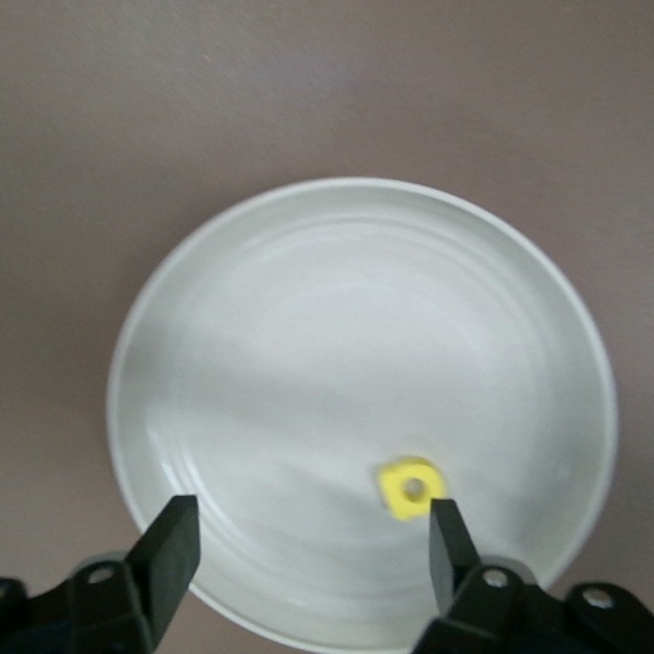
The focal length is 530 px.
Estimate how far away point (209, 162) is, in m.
0.217
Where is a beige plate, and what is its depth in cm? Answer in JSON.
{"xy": [252, 274], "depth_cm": 21.5}
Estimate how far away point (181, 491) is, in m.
0.231
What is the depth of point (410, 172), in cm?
21.3
